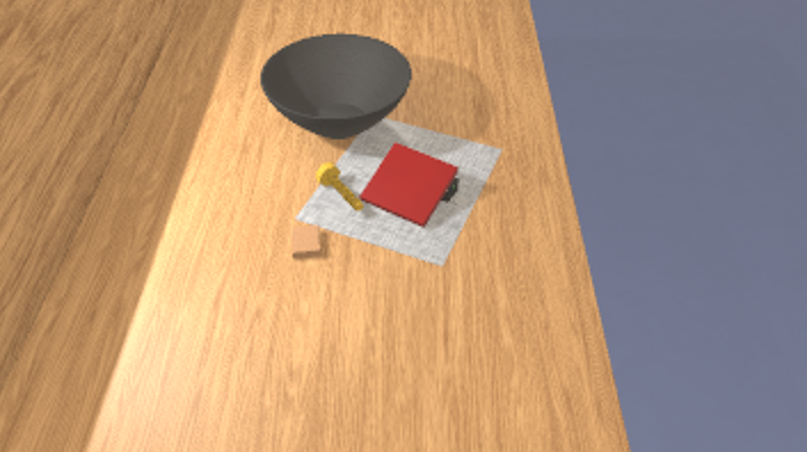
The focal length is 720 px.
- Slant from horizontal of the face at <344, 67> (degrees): 51°
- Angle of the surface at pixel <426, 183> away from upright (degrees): 71°
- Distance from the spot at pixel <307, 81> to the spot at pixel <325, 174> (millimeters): 236 mm
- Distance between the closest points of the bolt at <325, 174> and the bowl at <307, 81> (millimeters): 49 mm
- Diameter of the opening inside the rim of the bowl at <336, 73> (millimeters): 243 mm
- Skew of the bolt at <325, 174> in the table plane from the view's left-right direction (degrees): 55°
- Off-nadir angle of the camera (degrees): 44°
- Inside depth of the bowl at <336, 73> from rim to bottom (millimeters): 98 mm
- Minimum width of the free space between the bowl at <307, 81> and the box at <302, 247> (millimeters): 162 mm
